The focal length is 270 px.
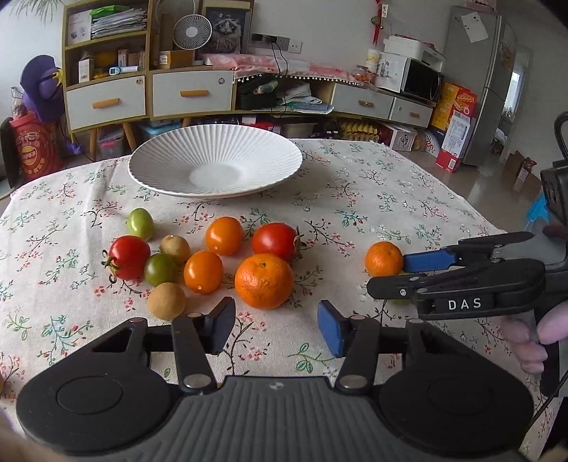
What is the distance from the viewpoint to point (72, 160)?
3.197 feet

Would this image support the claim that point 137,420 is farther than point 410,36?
No

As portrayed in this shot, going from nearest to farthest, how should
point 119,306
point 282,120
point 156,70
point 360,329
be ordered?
point 360,329 < point 119,306 < point 156,70 < point 282,120

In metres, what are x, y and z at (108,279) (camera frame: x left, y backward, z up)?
(0.143, -0.191, -0.030)

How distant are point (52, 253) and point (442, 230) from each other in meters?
0.466

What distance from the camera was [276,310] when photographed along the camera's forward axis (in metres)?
0.195

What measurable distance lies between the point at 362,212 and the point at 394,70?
1.567 m

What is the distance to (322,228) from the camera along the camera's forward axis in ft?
0.923

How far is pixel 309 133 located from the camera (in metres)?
1.380

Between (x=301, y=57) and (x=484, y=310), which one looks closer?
(x=484, y=310)

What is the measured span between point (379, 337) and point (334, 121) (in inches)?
57.21

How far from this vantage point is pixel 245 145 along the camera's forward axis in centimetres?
35.9

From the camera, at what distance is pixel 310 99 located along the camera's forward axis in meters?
1.216

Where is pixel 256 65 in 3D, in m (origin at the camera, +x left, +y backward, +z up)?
(0.089, -1.003, 0.807)

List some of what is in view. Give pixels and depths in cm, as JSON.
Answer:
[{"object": "large mandarin", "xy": [265, 281], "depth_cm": 17.6}, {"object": "white ribbed plate", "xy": [213, 164], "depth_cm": 34.1}]

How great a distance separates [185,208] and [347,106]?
1347 millimetres

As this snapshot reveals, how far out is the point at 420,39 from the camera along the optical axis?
4.386 feet

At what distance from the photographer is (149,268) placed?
0.603 ft
